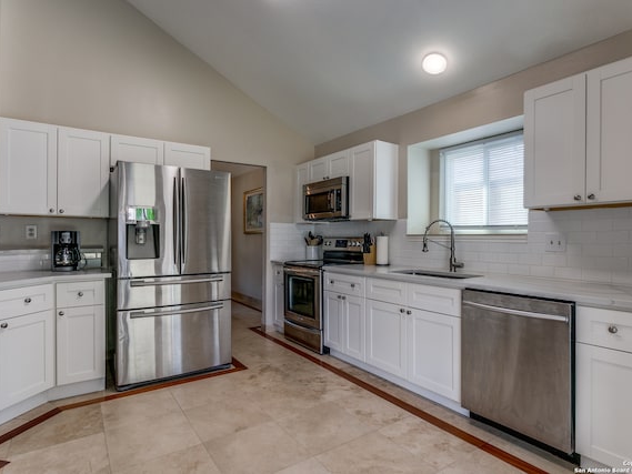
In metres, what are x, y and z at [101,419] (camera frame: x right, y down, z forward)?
(-1.43, 1.22, 2.38)

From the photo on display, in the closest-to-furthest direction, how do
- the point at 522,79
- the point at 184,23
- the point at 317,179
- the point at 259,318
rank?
the point at 522,79 → the point at 184,23 → the point at 317,179 → the point at 259,318

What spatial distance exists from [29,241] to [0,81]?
1372 mm

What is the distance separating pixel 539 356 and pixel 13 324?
3225 mm

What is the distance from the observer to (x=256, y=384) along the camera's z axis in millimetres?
2937

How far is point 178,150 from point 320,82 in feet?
5.38

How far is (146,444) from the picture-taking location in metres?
2.09

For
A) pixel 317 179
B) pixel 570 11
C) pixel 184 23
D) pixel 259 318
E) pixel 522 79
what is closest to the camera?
pixel 570 11

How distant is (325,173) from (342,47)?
1414 mm

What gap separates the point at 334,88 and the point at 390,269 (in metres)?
1.99

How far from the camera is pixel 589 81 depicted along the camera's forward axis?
2.08 meters

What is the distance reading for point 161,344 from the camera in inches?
118

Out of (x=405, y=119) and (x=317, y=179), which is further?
(x=317, y=179)

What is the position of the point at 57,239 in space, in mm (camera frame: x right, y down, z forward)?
(-2224, 19, 3058)

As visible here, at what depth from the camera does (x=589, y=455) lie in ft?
5.98

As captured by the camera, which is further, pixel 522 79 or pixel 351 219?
pixel 351 219

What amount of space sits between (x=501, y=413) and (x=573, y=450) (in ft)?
1.22

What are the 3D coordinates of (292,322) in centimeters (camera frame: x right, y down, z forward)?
(-27, 98, 409)

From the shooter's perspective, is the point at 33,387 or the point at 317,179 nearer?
the point at 33,387

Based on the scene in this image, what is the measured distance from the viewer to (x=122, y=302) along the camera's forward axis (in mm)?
2825

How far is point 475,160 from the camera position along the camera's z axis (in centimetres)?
339

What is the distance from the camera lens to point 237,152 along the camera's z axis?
4.36 m

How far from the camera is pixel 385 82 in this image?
3415 millimetres
